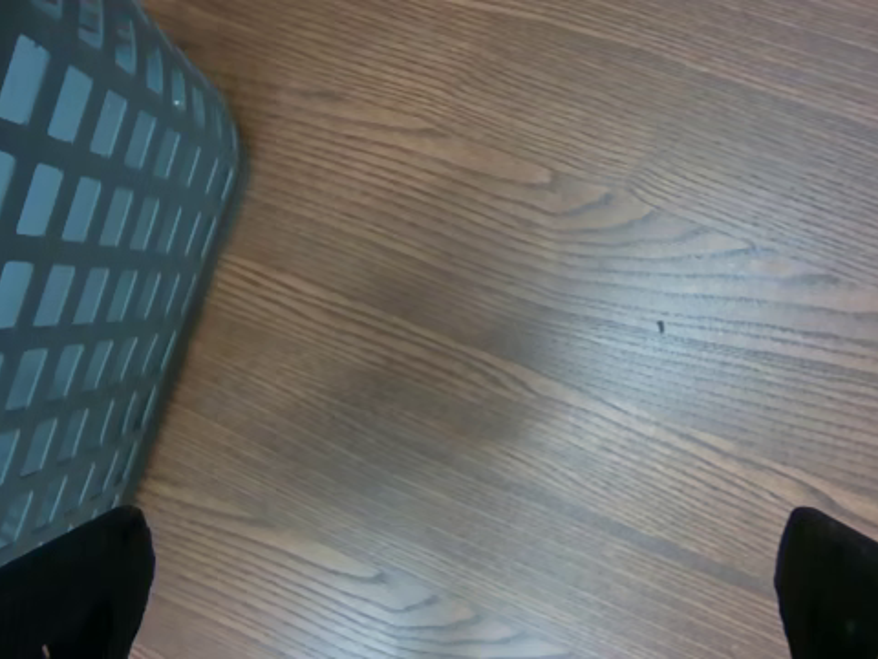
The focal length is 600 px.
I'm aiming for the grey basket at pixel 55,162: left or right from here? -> Confirmed: left.
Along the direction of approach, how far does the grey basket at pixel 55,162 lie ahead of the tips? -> The grey basket at pixel 55,162: 6.0 inches.
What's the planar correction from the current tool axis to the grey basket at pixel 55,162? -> The gripper should go 5.8 inches left and 1.3 inches up.
